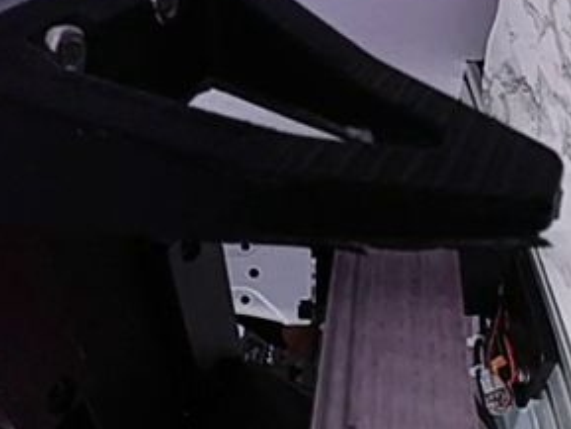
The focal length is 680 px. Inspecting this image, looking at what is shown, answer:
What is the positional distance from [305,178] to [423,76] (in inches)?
22.96

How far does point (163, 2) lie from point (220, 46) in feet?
0.041

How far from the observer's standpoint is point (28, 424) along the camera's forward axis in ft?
0.361

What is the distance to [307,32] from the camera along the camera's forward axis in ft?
0.326

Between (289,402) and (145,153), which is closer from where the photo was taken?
(145,153)

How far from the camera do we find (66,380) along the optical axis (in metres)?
0.116

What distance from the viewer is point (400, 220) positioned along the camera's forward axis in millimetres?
75

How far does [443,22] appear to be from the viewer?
1.906 ft

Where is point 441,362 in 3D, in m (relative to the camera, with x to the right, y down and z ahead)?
(0.022, 0.022, 0.098)

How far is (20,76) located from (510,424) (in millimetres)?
459

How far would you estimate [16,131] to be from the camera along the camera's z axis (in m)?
0.073

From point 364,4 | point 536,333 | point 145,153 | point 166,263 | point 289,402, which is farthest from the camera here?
point 364,4

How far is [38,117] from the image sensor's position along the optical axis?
71 millimetres

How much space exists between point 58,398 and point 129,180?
6.0 cm

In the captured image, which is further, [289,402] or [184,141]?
[289,402]

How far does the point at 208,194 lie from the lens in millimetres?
74

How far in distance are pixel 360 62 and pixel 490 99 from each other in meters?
0.472

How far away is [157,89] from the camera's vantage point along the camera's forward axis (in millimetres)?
104

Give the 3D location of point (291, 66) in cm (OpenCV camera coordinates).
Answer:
(0.1, -2.2, 10.0)

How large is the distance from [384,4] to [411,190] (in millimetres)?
534

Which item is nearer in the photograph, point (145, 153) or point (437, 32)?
point (145, 153)

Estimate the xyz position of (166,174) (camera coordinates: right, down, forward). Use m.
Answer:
(-0.013, -0.004, 0.073)

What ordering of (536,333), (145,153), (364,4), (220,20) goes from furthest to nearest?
(364,4)
(536,333)
(220,20)
(145,153)
